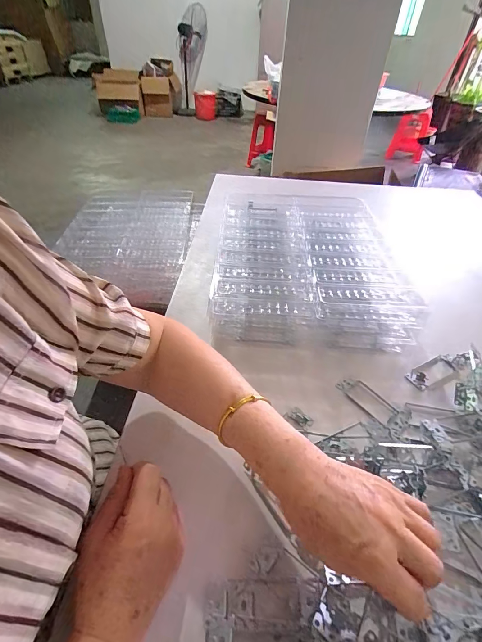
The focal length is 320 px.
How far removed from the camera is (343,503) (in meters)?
0.263

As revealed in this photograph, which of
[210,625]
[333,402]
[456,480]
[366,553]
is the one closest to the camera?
[366,553]

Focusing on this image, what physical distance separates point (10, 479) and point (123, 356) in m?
0.148

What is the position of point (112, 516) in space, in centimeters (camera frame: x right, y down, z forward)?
(-12.0, 18.3, 30.2)

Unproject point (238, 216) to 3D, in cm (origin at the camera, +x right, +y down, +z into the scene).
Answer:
(-0.6, -24.8, 76.4)

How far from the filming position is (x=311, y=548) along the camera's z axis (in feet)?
0.888

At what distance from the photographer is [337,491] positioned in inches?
10.70

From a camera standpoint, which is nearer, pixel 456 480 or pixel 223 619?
pixel 223 619

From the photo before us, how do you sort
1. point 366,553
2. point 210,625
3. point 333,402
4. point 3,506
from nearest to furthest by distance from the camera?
point 3,506
point 366,553
point 210,625
point 333,402

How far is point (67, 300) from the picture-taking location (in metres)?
0.280

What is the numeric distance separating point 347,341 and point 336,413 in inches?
5.46

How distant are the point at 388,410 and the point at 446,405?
89 millimetres

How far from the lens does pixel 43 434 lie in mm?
240

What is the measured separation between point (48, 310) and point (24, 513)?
0.494 feet

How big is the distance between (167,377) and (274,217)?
52.9 centimetres

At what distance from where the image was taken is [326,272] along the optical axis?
60.3 cm

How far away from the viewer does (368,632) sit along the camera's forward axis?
283mm

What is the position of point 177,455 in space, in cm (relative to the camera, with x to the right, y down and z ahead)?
(-9.0, 19.0, 45.6)

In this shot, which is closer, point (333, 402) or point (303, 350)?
point (333, 402)

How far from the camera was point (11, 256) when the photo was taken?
0.247 metres

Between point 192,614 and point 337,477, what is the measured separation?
0.647 ft

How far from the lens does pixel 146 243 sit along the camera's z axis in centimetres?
90.2

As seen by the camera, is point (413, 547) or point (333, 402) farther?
point (333, 402)
